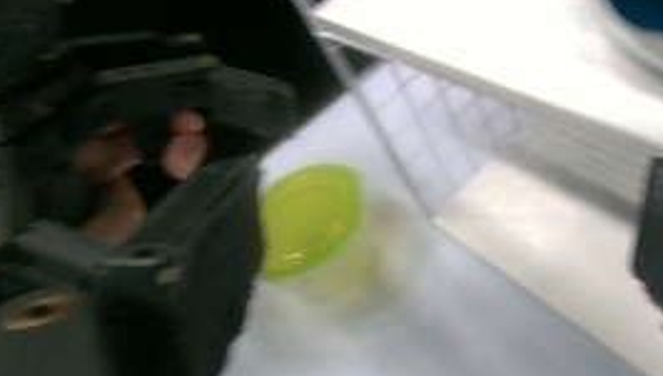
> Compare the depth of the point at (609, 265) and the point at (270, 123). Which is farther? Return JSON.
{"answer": "point at (609, 265)"}
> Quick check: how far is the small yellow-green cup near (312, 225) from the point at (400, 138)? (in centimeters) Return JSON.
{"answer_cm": 14.6}
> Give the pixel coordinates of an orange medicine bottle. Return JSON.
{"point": null}
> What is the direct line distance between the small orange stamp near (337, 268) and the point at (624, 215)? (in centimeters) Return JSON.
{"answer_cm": null}
